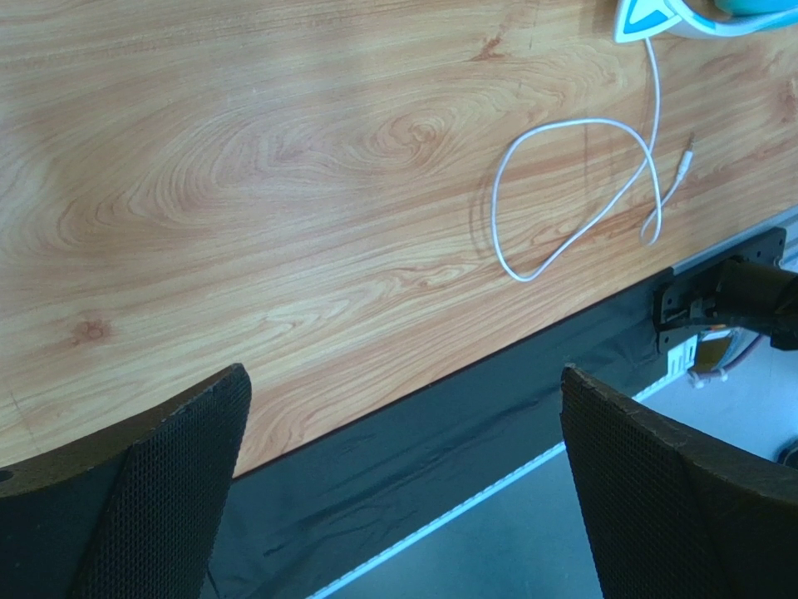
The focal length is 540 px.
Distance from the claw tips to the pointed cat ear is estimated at 30.5 centimetres.
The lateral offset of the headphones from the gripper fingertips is 18.5 centimetres right.
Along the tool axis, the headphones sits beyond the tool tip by 28.9 centimetres.
